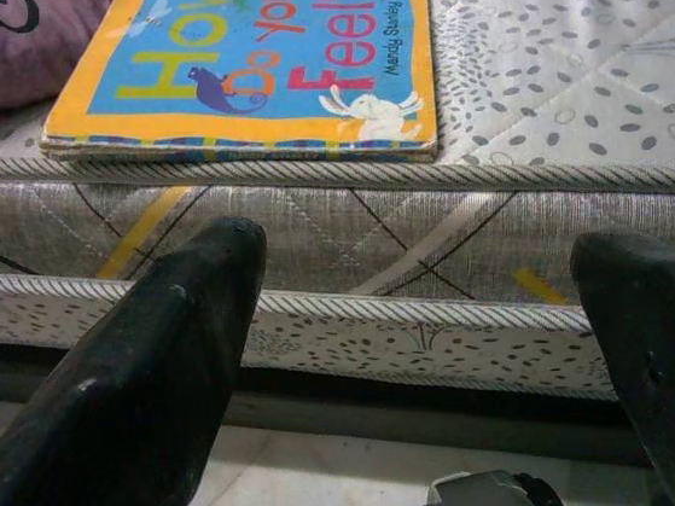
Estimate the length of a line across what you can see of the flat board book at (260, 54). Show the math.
Physical span ~ 18.7 cm
Edge pixels: (82, 54), (431, 54)
Span in the image = 431 - 82 = 349 px
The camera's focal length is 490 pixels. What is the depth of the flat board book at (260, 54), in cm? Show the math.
Depth = focal length * physical span / span in the image = 490 * 18.7 / 349 = 26.3 cm
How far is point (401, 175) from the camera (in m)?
0.225
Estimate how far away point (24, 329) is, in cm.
35.0
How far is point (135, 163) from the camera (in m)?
0.237
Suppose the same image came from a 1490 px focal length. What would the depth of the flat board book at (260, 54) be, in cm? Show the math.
Depth = focal length * physical span / span in the image = 1490 * 18.7 / 349 = 79.8 cm
